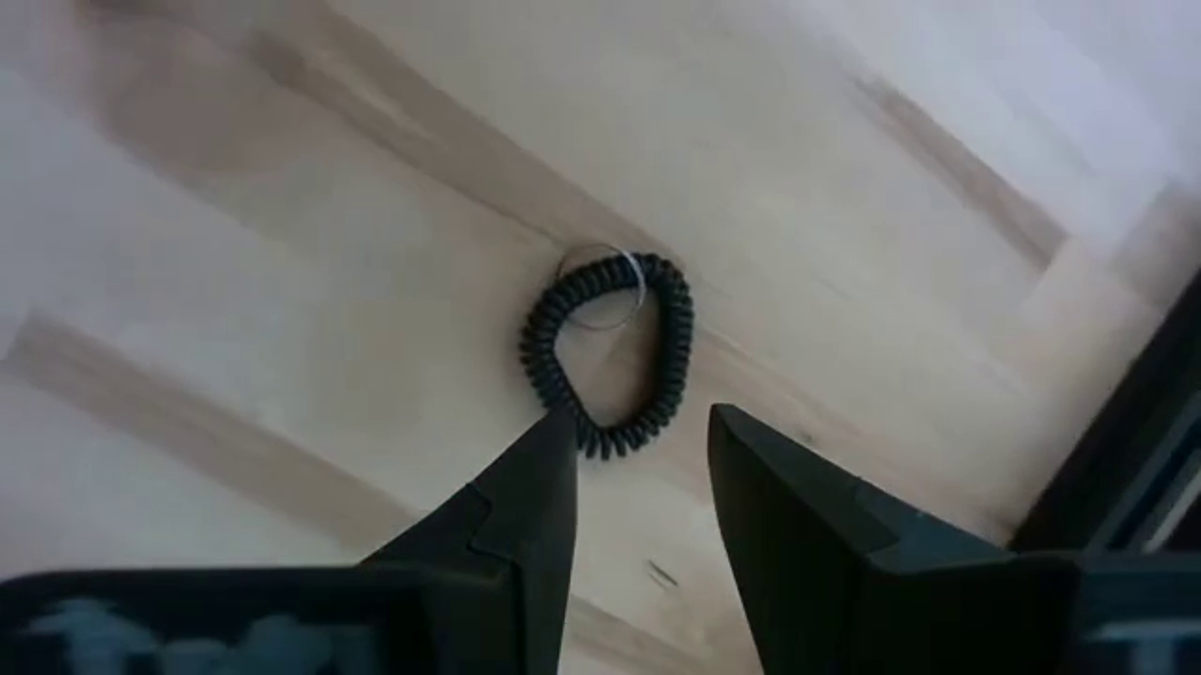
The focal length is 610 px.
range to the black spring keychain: 16.7cm.
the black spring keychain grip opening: 5.1cm.
